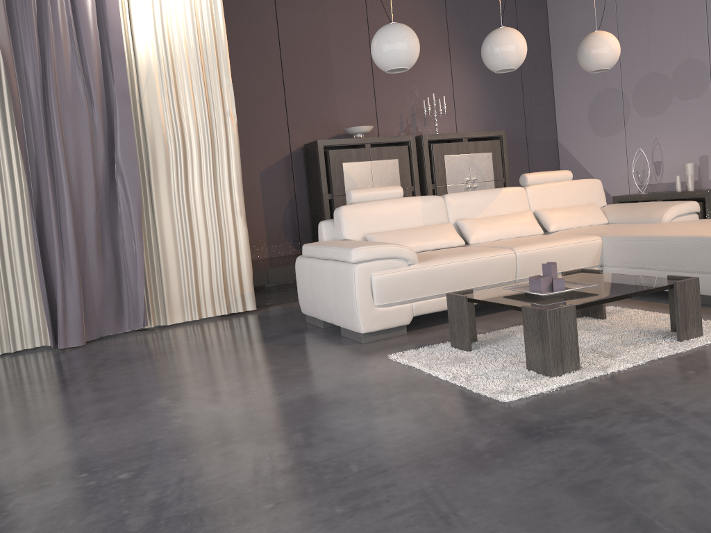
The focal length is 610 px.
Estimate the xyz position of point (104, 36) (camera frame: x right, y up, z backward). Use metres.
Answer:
(-1.71, 1.36, -4.19)

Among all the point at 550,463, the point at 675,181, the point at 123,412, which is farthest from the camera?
the point at 675,181

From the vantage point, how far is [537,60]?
742 cm

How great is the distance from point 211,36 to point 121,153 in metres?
1.13

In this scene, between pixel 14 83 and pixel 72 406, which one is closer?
pixel 72 406

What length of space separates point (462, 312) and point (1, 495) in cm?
195

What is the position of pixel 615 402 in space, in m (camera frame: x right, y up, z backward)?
(0.90, -0.58, -2.13)

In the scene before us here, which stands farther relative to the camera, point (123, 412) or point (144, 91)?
point (144, 91)

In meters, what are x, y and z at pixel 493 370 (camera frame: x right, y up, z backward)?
(0.58, -0.57, -2.58)

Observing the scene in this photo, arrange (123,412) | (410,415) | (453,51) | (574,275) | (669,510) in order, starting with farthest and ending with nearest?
(453,51)
(574,275)
(123,412)
(410,415)
(669,510)

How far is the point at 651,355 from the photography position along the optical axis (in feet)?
8.43

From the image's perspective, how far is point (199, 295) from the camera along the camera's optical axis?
4.58m

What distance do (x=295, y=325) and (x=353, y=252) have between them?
3.19 feet

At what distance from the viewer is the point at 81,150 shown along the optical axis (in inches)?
160

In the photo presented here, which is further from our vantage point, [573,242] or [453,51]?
[453,51]

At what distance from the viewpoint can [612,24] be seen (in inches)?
262

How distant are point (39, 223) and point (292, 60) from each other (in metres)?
3.01

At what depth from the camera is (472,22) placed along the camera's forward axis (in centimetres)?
700

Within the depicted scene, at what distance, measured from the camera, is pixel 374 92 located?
648 centimetres

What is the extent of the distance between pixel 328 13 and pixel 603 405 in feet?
16.8

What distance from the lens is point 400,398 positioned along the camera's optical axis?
2.39m

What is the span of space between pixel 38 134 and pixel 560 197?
12.3 ft

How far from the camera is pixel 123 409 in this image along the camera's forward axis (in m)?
2.61
